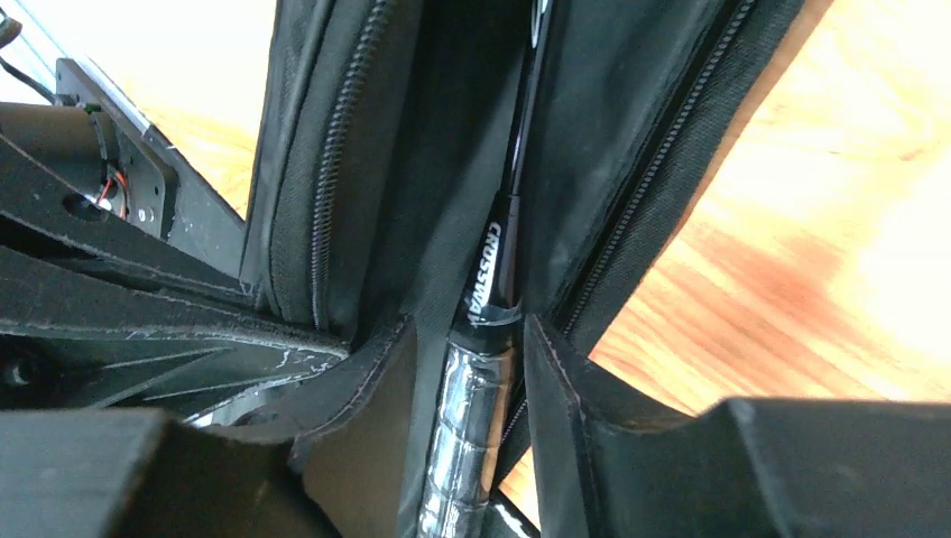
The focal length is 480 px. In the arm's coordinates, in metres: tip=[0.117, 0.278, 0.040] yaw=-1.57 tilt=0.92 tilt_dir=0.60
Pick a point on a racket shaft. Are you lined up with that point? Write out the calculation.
Racket shaft: at (490, 272)
Where the gripper would land, going straight down: (463, 320)
Offset right in the picture: about 0.008 m
Offset up in the picture: about 0.015 m
Picture right, in the arm's axes = (cos(yaw), sin(yaw)) = (cos(-1.57), sin(-1.57)) = (0.001, -1.000)
Picture up, in the arm's axes = (-sin(yaw), cos(yaw)) = (1.000, 0.001)
Move = offset right * picture right + offset up * picture up = 0.008 * (0.001, -1.000) + 0.015 * (1.000, 0.001) = (0.015, -0.008) m
Target = tip + move = (0.117, 0.278) + (0.015, -0.008) = (0.132, 0.270) m
Length of the move = sqrt(0.015^2 + (-0.008)^2) = 0.017 m
Lined up (within 0.02 m)? 0.017 < 0.02, so yes
